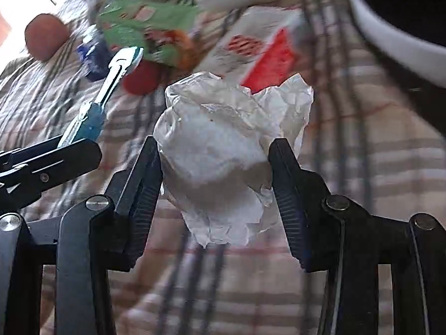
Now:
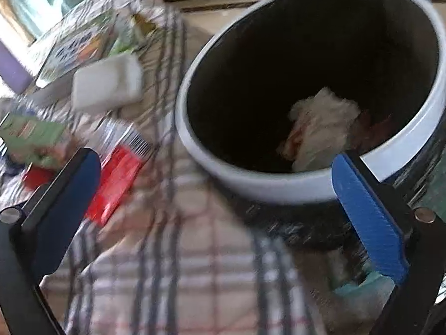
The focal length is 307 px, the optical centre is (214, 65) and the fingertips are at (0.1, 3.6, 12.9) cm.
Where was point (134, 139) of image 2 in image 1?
[296, 26]
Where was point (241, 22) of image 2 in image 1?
out of view
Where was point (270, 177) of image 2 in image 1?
out of view
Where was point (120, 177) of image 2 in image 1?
[273, 69]
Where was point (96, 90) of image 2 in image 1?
out of view
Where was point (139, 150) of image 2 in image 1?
[294, 42]
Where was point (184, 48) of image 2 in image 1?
out of view
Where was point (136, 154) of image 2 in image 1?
[291, 46]
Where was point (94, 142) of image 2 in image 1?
[241, 28]
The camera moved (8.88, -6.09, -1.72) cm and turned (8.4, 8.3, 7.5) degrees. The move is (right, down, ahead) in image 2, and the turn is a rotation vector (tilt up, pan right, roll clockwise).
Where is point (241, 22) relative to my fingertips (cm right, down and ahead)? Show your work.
In image 1: out of view, so can't triangulate
Estimated depth ≈ 28.8 cm
Right of the camera = (x − centre x) × depth ÷ focal length = (241 − 214) × 28.8 ÷ 307 = 2.5 cm
Down from the camera = (y − centre y) × depth ÷ focal length = (22 − 65) × 28.8 ÷ 307 = -4.0 cm
From the fingertips = (right, down, depth) − fingertips = (2.5, -4.0, 28.8) − (0.1, 3.6, 12.9) = (2.4, -7.6, 15.9) cm
Between the fingers? no
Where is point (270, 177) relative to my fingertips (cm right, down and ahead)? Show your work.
In image 1: out of view, so can't triangulate
Estimated depth ≈ 14.6 cm
Right of the camera ≈ 2.8 cm
Down from the camera ≈ 5.7 cm
From the fingertips = (right, down, depth) − fingertips = (2.8, 5.7, 14.6) − (0.1, 3.6, 12.9) = (2.7, 2.1, 1.7) cm
Between the fingers? no
